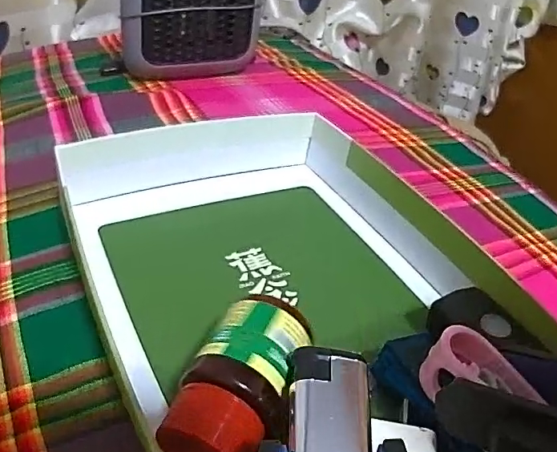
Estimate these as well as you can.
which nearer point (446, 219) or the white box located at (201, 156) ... point (446, 219)
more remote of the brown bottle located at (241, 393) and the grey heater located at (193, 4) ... grey heater
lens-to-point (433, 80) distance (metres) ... 0.95
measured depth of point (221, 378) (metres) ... 0.13
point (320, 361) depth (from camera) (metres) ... 0.13
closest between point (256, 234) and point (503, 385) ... point (503, 385)
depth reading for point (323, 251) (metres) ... 0.23
